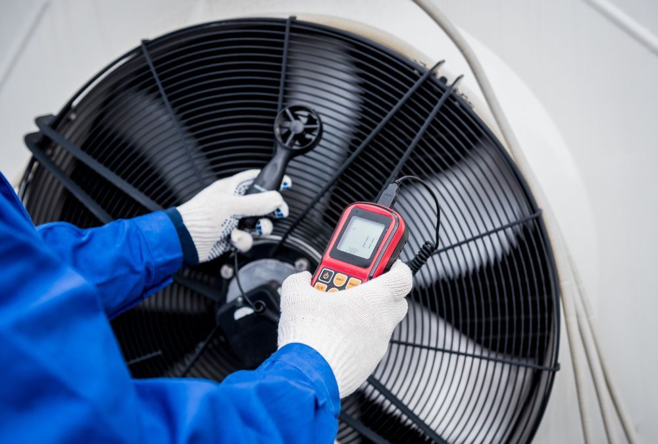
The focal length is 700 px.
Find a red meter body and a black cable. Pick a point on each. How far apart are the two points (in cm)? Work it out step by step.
Red meter body: pixel (360, 246), depth ≈ 75.8 cm
Black cable: pixel (391, 200), depth ≈ 77.4 cm
Difference across the image ≈ 6.2 cm
Depth difference = 77.4 − 75.8 = 1.6 cm
Distance = √(difference across the image² + depth difference²) = √(6.2² + 1.6²) = 6.4 cm
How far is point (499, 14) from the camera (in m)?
0.893
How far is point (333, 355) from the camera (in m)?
0.716
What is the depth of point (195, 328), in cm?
97.2
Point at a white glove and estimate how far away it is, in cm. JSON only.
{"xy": [345, 321], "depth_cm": 72.8}
